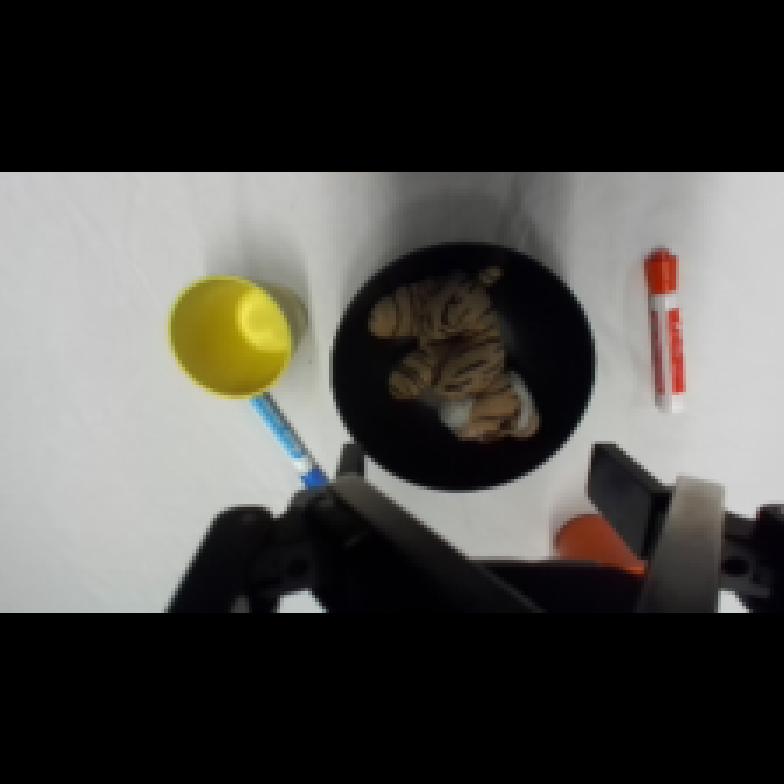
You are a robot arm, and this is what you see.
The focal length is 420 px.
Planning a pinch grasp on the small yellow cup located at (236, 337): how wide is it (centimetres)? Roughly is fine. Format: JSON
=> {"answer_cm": 9}
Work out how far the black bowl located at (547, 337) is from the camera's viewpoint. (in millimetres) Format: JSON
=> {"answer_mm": 307}
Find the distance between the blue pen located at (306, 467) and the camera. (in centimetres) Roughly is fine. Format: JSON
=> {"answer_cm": 37}
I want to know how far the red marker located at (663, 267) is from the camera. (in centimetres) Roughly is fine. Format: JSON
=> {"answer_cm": 30}
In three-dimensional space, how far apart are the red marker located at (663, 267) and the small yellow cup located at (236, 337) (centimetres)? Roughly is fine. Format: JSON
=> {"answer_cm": 32}
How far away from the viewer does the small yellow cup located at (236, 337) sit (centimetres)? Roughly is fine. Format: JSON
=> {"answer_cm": 33}
